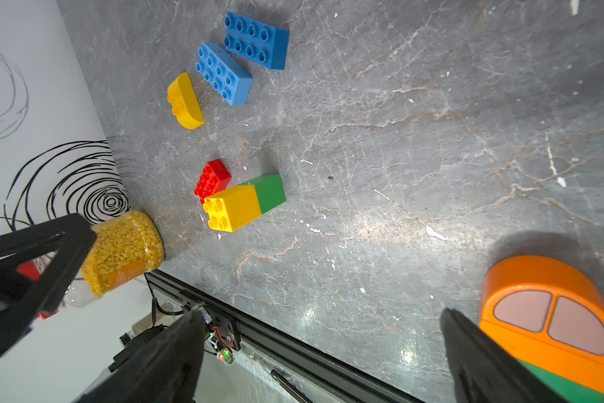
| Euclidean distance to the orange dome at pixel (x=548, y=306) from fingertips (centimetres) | 14.2 |
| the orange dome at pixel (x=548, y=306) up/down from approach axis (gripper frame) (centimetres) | 3.6 down |
